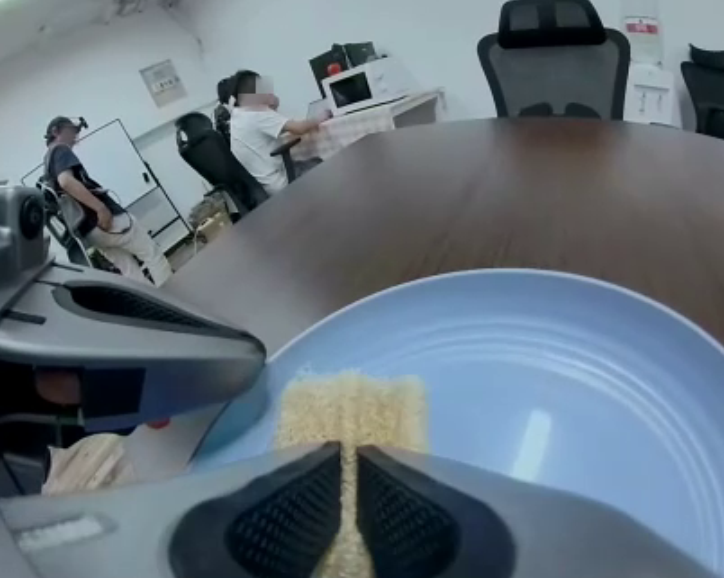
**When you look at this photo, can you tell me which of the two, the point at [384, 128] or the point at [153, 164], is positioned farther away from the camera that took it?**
the point at [153, 164]

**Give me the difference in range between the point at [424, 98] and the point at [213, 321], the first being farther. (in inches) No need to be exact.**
71 inches

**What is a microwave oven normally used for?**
It is normally used for heating food and drinks.

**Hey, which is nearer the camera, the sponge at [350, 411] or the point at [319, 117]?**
the sponge at [350, 411]

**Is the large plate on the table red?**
No, it's blue.

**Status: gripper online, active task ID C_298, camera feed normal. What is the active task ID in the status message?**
The active task ID is C_298.

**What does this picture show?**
A gripper holds a pale yellow, sponge-like item over a blue plate on a brown table, with people and office chairs in the background.

